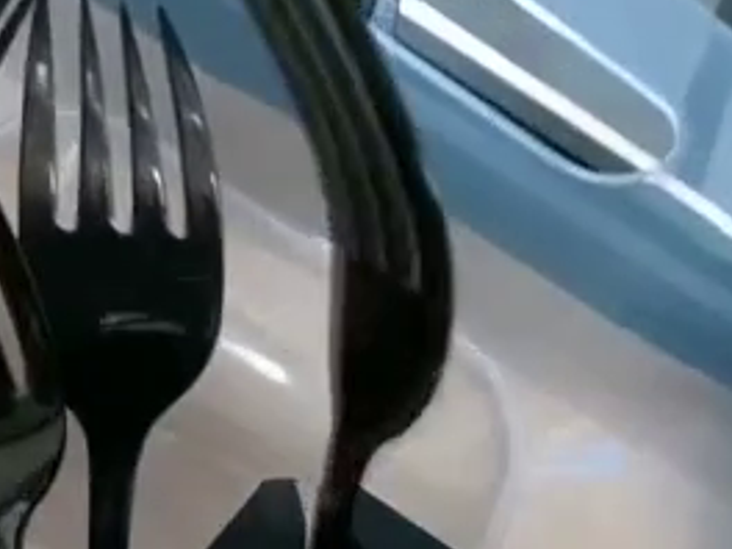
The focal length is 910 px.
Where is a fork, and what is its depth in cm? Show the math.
Pixel: (126, 281)
Endpoints: (55, 333), (221, 322)
Size in the image = sqrt((221 - 55)^2 + (333 - 322)^2) = 166 px
Physical size ≈ 2.1 cm
Depth = focal length * physical size / size in the image = 910 * 2.1 / 166 = 11.5 cm
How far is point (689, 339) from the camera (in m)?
0.192
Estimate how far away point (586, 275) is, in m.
0.187
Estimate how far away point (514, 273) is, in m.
0.188
